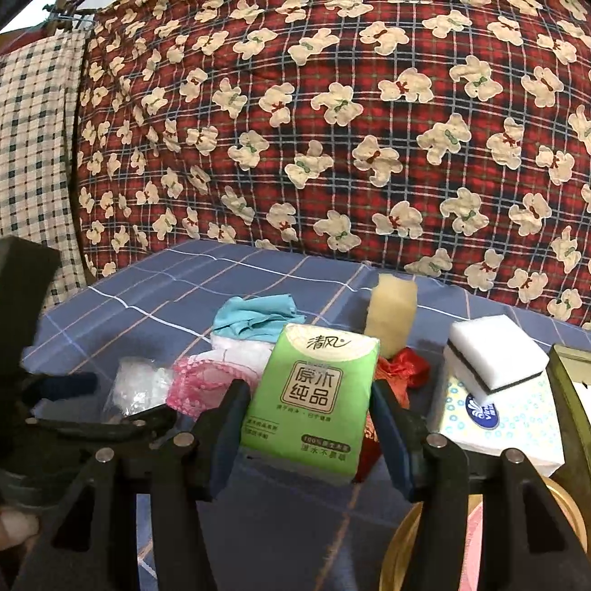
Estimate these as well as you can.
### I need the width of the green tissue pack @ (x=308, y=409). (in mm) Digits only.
46

